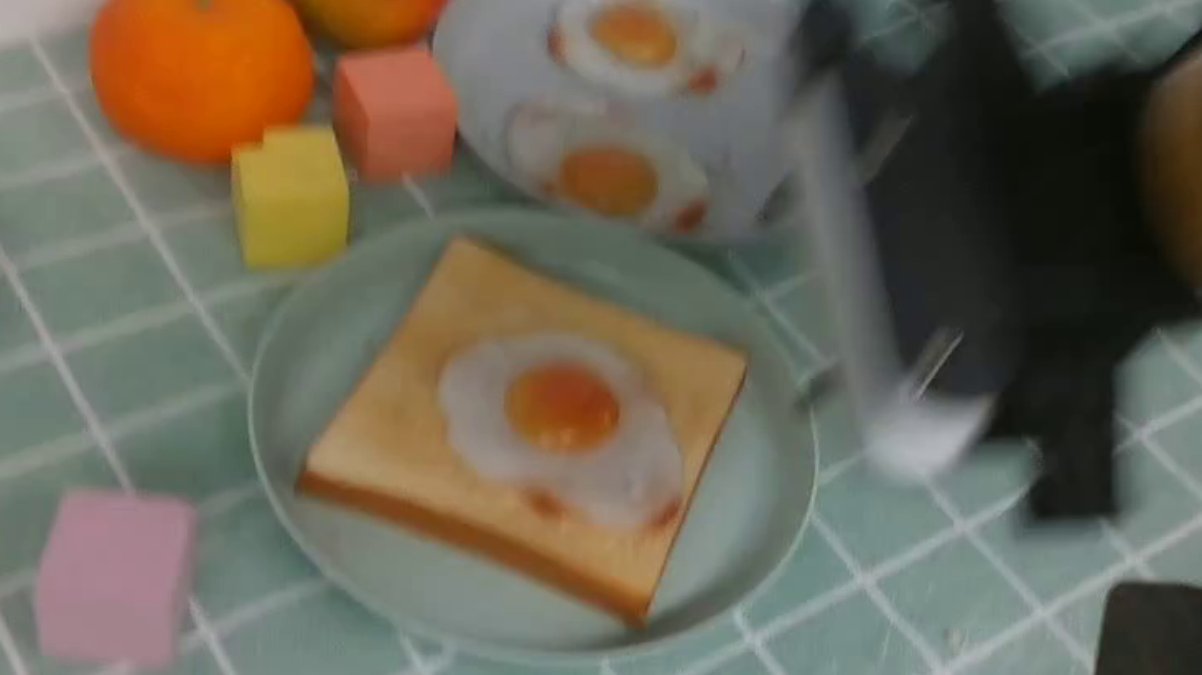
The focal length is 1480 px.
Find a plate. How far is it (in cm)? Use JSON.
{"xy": [463, 601], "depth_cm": 45.0}
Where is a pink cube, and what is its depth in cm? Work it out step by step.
Location: (119, 552)
Edge pixels: (107, 662), (121, 493)
Size in pixels = √((121 - 107)² + (662 - 493)²) = 170 px
Real size ≈ 4.7 cm
Distance from the camera = focal length · real size / size in pixels = 1480 · 4.7 / 170 = 40.9 cm
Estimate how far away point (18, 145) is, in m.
0.548
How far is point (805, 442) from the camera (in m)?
0.518
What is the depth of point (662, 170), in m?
0.613
